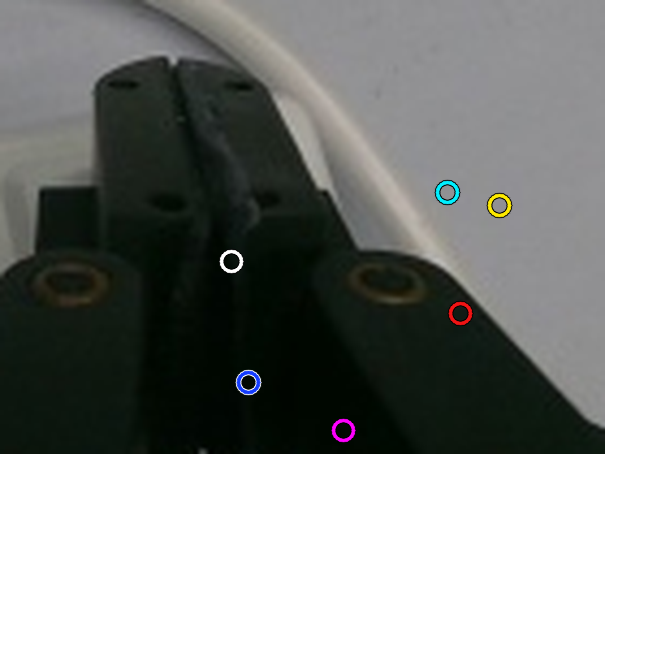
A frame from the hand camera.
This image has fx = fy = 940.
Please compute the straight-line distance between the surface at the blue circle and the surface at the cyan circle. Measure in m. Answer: 0.081
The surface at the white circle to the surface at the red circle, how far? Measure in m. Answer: 0.019
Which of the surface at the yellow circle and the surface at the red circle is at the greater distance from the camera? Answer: surface at the yellow circle
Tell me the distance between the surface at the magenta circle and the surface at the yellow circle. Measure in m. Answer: 0.093
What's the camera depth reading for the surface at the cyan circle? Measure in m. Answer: 0.156
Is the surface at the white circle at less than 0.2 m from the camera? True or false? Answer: true
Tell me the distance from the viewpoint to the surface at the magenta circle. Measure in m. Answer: 0.073
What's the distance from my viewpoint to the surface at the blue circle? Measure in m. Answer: 0.082
